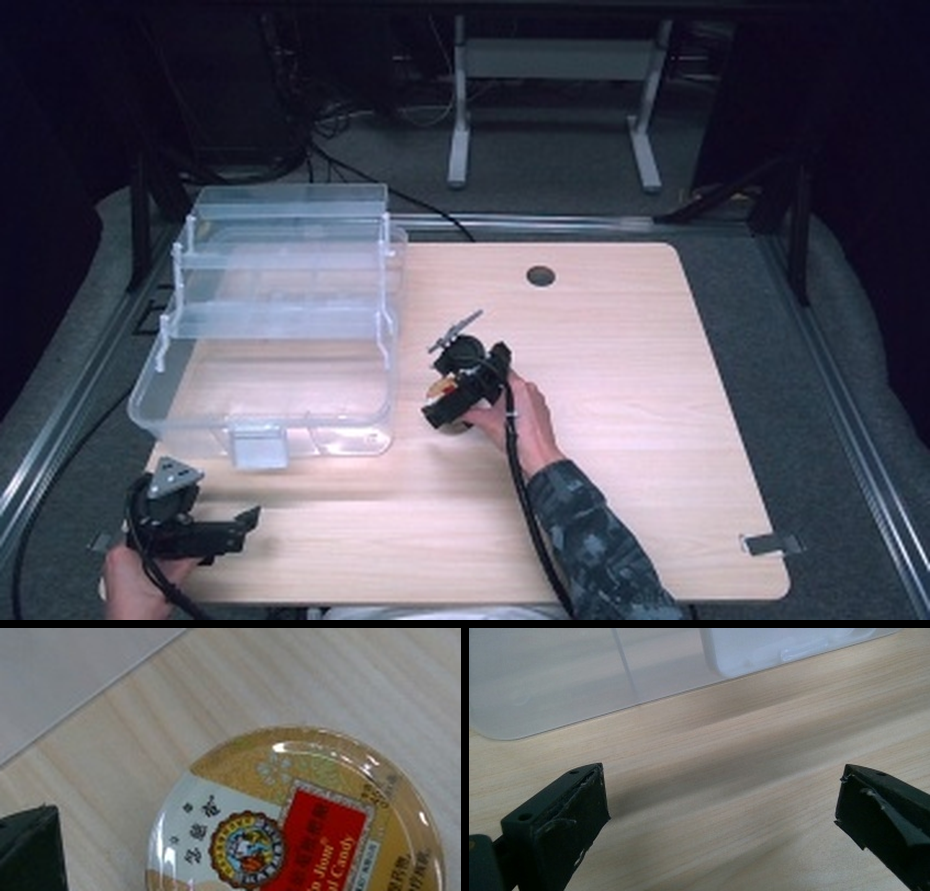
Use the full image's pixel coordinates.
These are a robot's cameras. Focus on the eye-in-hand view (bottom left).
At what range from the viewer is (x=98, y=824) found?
136 mm

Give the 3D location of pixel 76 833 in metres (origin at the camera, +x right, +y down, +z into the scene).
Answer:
(-0.044, 0.021, 0.135)

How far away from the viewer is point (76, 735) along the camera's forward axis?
14.5 cm

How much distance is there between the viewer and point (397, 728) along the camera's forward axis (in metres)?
0.142

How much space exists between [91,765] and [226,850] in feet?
0.182

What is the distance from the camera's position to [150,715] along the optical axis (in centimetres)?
14.7

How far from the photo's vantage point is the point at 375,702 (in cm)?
14.5

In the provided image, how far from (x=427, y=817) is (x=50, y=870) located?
3.30 inches

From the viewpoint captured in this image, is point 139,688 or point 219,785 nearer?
point 219,785

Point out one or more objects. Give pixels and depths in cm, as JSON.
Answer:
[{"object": "candy tin", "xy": [295, 875], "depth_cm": 10.7}]

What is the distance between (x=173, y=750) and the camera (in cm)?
14.3

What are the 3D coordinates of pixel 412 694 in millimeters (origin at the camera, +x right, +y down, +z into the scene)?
(57, -20, 146)

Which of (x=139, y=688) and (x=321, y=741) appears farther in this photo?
(x=139, y=688)

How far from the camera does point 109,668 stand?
6.01 inches

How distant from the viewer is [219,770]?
0.116 metres

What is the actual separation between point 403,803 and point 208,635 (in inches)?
3.24

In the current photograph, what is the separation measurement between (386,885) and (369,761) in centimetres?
3.0

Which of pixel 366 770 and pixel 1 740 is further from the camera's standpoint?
pixel 1 740
